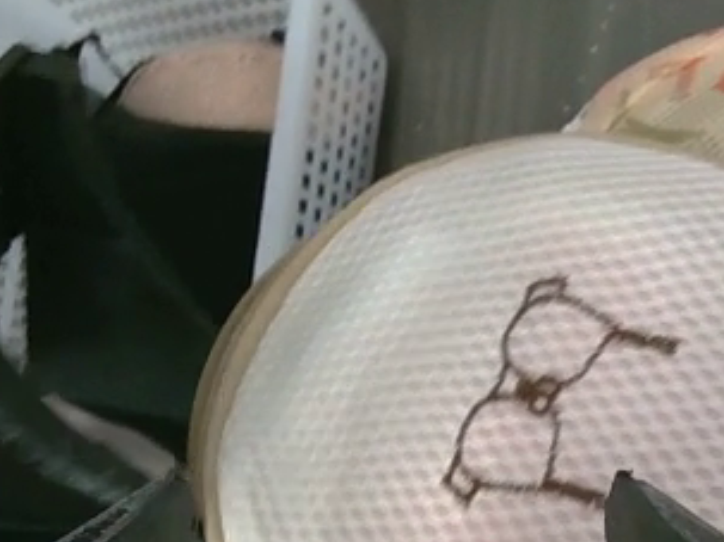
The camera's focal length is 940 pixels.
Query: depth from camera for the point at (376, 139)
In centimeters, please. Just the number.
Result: 47.2
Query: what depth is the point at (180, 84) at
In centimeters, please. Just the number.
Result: 44.4
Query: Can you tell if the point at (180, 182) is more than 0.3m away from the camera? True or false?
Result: true
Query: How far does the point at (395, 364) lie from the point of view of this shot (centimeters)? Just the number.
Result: 21.8
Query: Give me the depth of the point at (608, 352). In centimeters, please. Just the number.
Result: 20.1
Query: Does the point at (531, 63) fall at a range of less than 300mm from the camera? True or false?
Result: false
